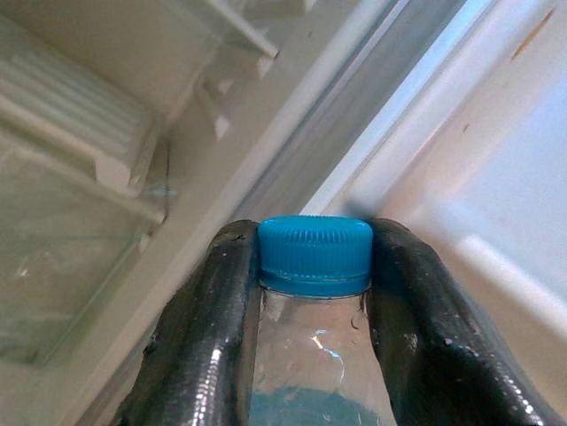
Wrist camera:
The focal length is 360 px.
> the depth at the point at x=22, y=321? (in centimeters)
35.9 centimeters
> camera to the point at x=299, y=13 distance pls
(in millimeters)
285 millimeters
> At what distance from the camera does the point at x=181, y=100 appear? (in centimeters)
52.0 centimeters
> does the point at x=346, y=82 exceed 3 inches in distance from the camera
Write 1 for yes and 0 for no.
1
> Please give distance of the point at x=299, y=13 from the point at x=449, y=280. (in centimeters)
27.7 centimeters
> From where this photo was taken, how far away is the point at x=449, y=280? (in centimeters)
6.7 centimeters
